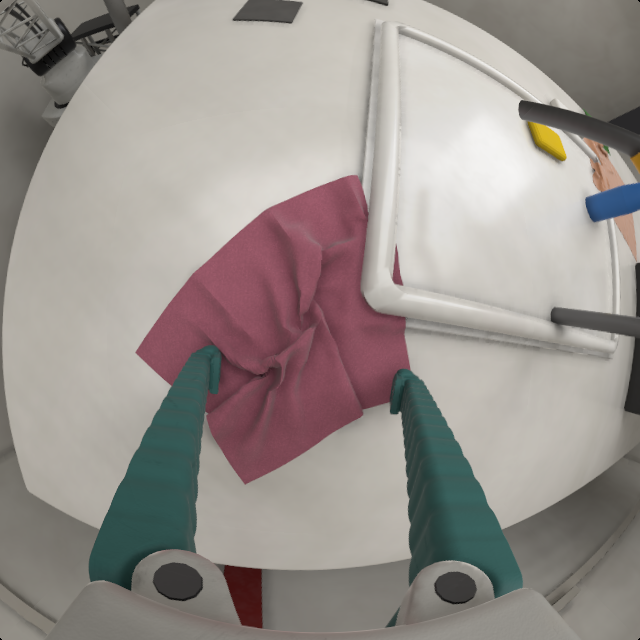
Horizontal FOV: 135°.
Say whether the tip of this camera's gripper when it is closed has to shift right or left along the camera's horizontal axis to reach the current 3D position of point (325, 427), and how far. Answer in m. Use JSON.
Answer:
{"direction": "right", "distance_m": 0.022}

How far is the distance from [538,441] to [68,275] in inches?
33.53

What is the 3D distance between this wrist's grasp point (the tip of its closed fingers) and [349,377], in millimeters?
54

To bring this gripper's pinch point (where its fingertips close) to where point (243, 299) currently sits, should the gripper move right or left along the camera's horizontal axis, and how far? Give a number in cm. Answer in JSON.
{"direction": "left", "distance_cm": 7.1}

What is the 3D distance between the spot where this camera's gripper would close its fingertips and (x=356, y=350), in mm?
68

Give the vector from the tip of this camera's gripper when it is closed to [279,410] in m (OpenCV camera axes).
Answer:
(-0.032, 0.039, 0.006)

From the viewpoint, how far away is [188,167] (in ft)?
0.920

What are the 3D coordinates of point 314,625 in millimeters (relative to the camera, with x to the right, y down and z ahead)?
(-14, 758, 364)

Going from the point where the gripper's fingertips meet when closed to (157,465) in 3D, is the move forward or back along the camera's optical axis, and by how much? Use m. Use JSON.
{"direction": "back", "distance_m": 0.228}

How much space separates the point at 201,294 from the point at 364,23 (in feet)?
2.061

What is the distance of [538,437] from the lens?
1.261ft

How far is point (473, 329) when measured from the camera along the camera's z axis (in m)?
0.334

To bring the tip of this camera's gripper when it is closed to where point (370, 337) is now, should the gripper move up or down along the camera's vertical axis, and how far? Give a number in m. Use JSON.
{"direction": "up", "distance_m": 0.045}

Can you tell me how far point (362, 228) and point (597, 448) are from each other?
96.9cm

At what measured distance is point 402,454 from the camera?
0.332m

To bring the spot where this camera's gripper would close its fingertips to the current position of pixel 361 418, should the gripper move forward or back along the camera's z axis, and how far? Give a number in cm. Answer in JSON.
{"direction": "forward", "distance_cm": 2.5}

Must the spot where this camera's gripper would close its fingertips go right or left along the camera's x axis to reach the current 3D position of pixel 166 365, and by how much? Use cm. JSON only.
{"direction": "left", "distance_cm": 16.6}

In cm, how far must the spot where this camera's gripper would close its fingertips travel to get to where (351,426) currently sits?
8.9

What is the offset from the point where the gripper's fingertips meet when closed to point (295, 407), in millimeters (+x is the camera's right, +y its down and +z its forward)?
(-13, 34, 2)

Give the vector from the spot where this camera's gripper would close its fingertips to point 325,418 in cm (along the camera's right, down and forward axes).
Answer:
(2.1, 5.2, 1.6)
